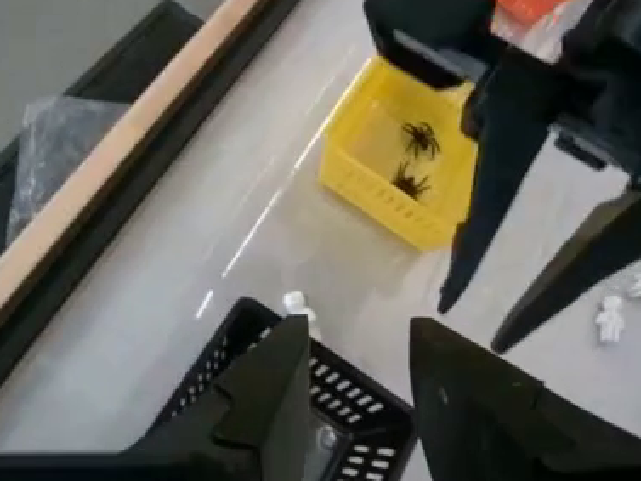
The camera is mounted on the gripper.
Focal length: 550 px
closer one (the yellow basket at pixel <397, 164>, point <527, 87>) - Point <527, 87>
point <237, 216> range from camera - 34.4cm
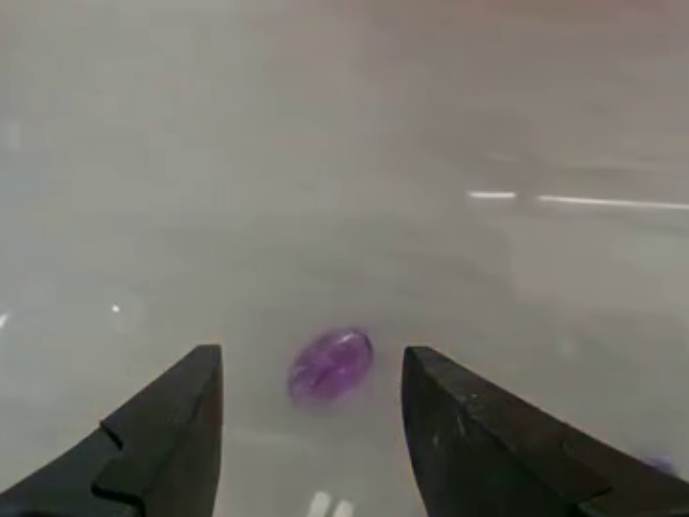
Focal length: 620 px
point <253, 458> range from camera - 15.8cm
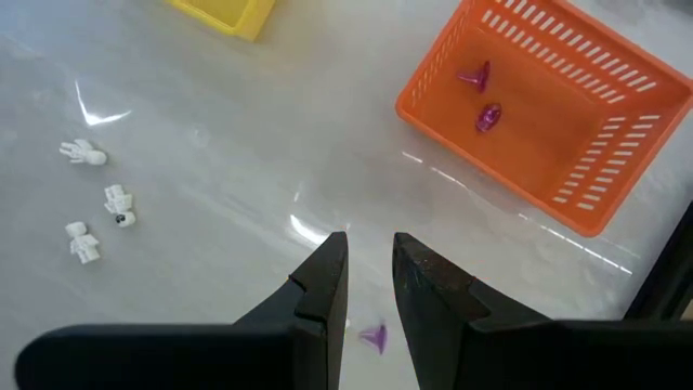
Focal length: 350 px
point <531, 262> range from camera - 28.0cm
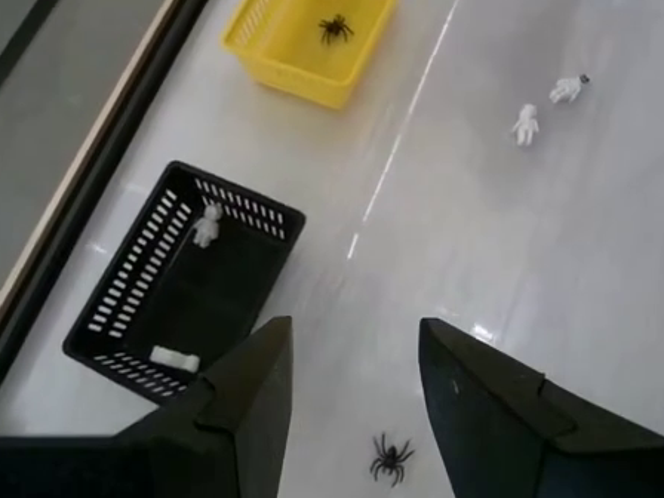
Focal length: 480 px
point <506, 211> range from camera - 38.5cm
